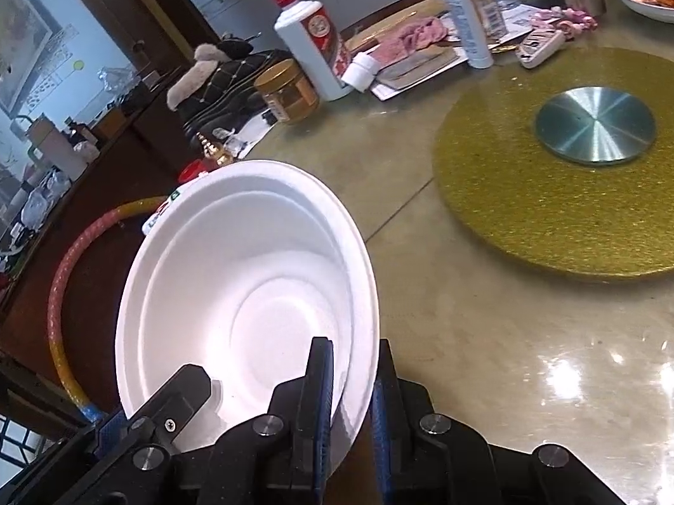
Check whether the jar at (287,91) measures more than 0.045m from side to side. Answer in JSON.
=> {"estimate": true}
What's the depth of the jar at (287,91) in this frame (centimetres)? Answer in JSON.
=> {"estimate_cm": 52.3}
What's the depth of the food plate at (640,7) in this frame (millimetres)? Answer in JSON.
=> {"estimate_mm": 337}
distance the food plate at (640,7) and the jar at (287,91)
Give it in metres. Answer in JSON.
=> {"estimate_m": 0.524}
